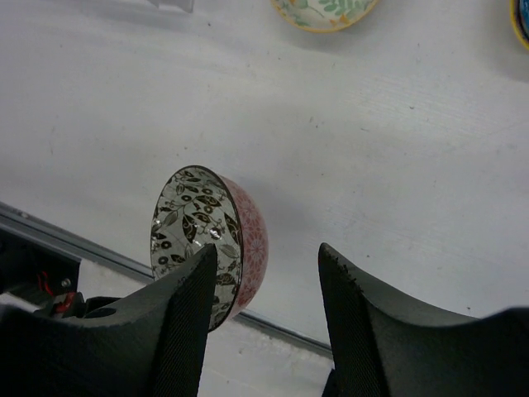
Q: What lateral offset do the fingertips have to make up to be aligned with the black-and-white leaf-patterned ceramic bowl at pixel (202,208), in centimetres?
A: 5 centimetres to the left
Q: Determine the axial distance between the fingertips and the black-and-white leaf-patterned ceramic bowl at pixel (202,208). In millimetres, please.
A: ~84 millimetres
